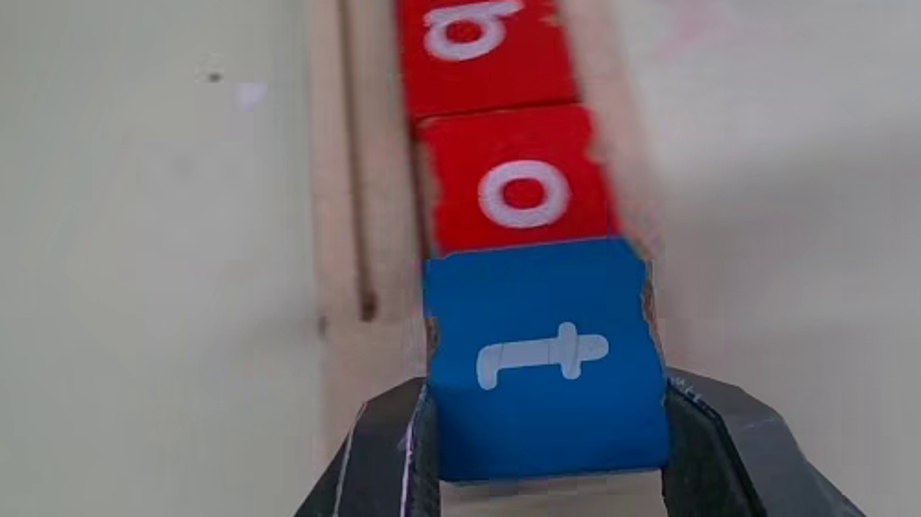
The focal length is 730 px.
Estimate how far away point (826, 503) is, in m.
0.066
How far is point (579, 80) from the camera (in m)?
0.143
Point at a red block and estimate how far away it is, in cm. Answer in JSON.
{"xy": [482, 45], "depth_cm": 13.9}
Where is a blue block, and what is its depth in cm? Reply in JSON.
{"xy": [519, 416], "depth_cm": 9.4}
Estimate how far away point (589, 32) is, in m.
0.148
